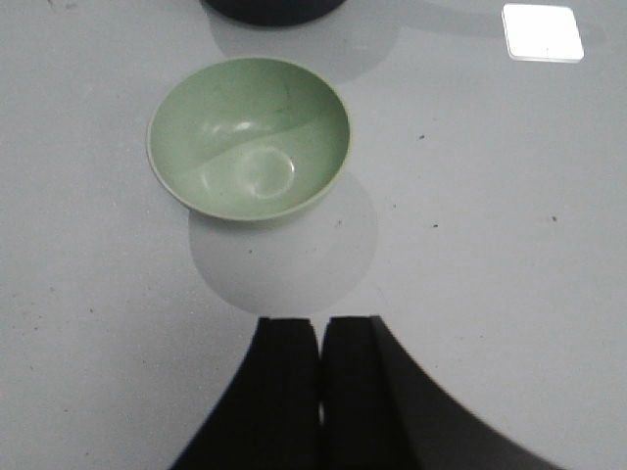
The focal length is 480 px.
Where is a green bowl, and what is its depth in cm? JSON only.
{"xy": [249, 137], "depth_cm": 38.6}
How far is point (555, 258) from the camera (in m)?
0.342
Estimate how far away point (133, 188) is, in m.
0.361
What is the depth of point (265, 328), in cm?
10.7
